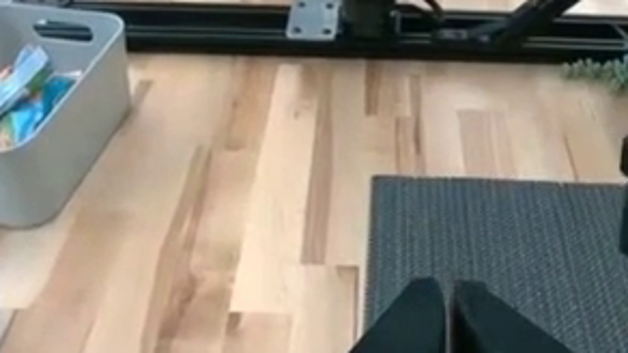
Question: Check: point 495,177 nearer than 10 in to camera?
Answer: nope

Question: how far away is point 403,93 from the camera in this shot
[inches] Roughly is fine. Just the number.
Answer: 26

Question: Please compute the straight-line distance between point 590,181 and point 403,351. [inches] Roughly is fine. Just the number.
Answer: 21

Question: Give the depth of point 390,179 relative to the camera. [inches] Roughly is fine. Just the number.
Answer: 23

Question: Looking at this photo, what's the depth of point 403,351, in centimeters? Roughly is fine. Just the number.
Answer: 8

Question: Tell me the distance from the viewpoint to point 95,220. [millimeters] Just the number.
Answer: 553

